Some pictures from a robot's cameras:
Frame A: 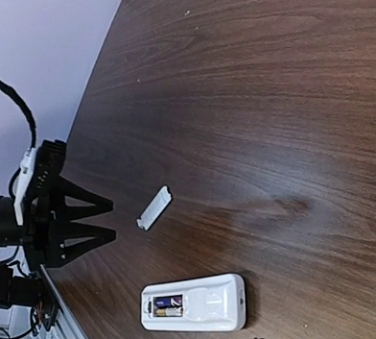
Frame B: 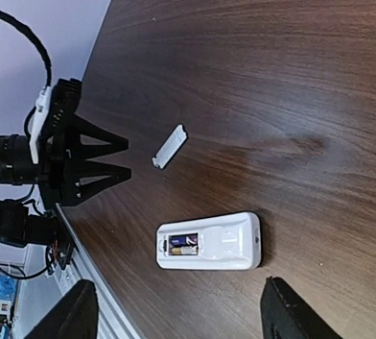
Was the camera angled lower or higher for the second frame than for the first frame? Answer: lower
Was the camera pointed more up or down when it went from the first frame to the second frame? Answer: down
